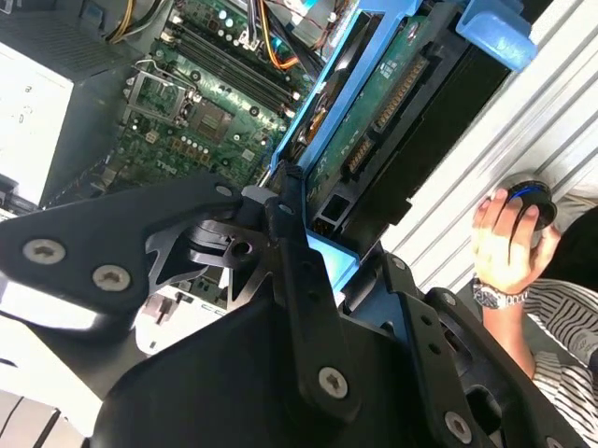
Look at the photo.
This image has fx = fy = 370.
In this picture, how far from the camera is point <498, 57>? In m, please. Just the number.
0.095
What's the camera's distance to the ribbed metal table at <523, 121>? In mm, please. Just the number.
451
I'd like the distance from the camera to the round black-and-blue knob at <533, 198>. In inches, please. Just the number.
17.9
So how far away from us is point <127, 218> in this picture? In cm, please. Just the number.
8.2
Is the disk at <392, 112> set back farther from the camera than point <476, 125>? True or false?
False.
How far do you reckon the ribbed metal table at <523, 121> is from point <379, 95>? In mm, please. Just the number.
428
